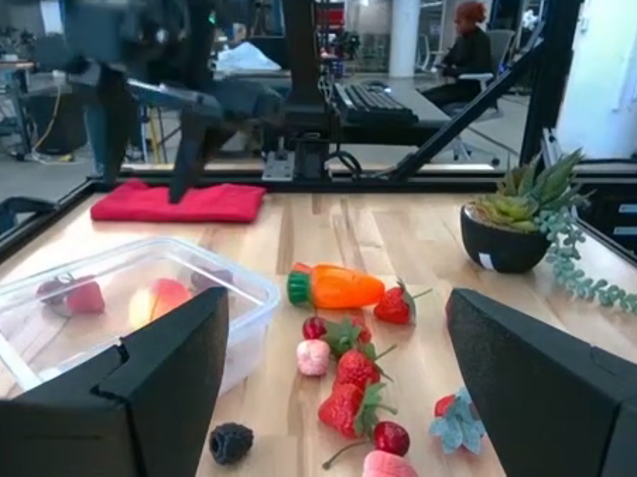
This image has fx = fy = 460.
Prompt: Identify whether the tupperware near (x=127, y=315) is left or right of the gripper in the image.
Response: Left

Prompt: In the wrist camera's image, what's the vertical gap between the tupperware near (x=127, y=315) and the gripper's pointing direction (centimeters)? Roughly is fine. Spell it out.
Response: Down fourteen centimetres

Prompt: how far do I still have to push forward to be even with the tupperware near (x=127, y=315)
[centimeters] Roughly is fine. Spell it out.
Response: Twenty-four centimetres

